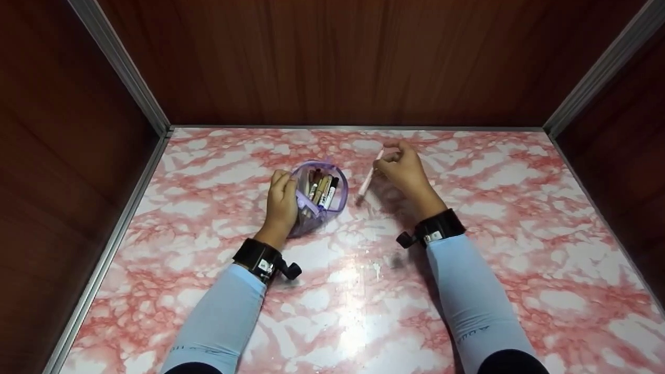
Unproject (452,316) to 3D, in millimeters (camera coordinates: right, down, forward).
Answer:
(211, 228, 491)

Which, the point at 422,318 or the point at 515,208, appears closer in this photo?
the point at 422,318

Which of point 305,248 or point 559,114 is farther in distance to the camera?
point 559,114

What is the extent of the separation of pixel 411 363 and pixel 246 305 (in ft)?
0.994

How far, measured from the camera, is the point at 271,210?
0.572 meters

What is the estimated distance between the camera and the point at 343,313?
20.81 inches

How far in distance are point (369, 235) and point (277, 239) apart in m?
0.208

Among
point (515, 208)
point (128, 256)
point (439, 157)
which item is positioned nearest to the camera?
point (128, 256)

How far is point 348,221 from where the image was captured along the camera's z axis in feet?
2.110

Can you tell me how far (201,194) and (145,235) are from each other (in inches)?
5.79

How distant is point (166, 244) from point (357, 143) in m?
0.537

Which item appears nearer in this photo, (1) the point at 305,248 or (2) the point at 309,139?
(1) the point at 305,248

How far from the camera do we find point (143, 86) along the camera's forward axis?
72.7 centimetres

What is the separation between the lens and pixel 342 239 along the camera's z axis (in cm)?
61.8

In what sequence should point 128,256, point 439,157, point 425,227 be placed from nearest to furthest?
1. point 425,227
2. point 128,256
3. point 439,157

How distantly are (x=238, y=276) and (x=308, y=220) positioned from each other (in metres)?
0.181

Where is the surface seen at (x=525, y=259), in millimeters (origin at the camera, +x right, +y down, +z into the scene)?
(412, 155, 600)

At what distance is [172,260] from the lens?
58.0 cm

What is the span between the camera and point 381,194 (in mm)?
695

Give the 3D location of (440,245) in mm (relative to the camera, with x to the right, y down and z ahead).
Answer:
(199, 106, 512)

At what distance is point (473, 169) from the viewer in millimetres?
745

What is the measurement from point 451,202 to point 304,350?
18.47 inches

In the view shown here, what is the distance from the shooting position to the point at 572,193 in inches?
27.68
